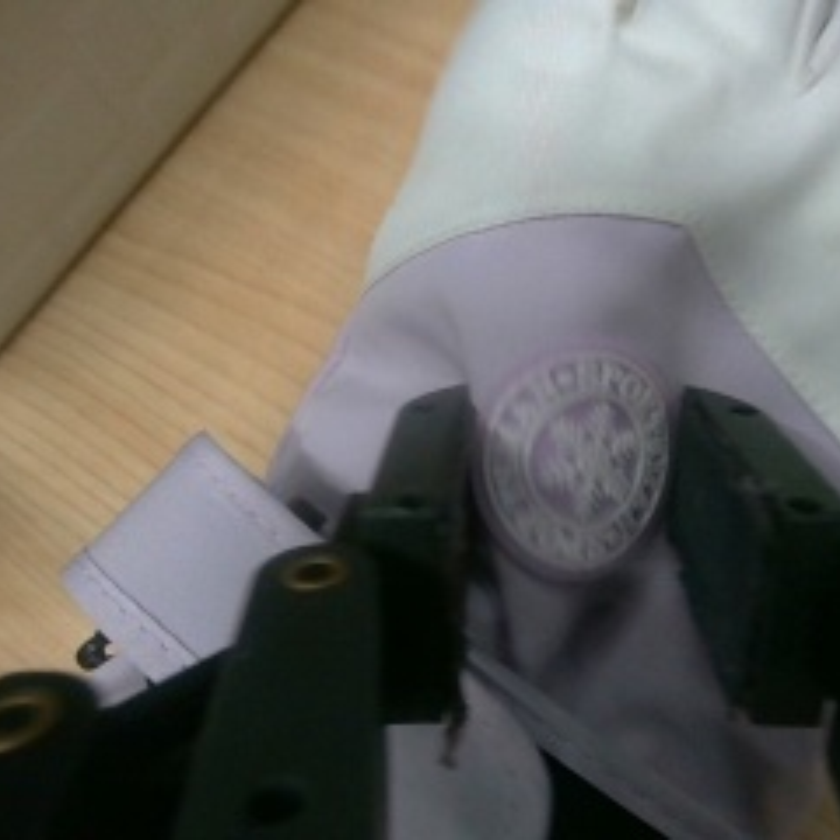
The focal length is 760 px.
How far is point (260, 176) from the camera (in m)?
0.22
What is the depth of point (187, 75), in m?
0.22
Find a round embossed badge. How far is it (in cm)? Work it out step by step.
Pixel: (575, 460)
Edges: (575, 358), (575, 572)
Span in pixels = 572 - 358 = 214 px
Real span: about 3.0 cm
Depth = focal length * real span / span in pixels = 760 * 3.0 / 214 = 10.7 cm
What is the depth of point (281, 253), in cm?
21.1
